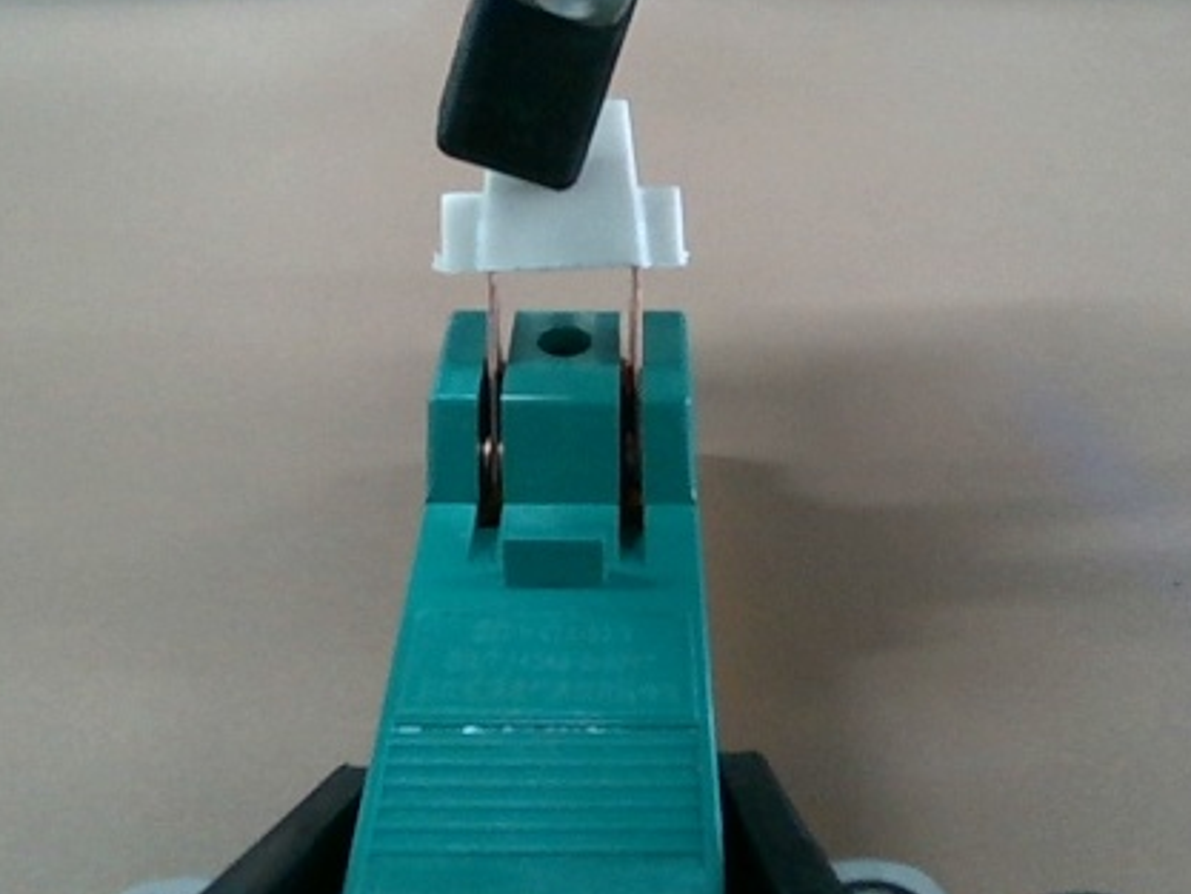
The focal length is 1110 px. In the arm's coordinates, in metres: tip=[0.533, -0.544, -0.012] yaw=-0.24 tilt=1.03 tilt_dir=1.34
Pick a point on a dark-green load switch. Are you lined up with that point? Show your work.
Dark-green load switch: at (532, 666)
Where the gripper would land if lowered straight down: (550, 807)
Gap right in the image ~ -0.001 m
Gap up in the image ~ 0.000 m
Image right, in the arm's axes = (cos(yaw), sin(yaw)) = (cos(-0.24), sin(-0.24)) = (0.971, -0.238)
Image up, in the arm's axes = (-sin(yaw), cos(yaw)) = (0.238, 0.971)
Move = gap right * image right + gap up * image up = -0.001 * (0.971, -0.238) + 0.000 * (0.238, 0.971) = (-0.001, 0.000) m
New position = tip + move = (0.533, -0.544) + (-0.001, 0.000) = (0.532, -0.544) m
Length of the move = sqrt((-0.001)**2 + 0.000**2) = 0.001 m
Lined up (within 0.02 m)? 0.001 < 0.02, so yes
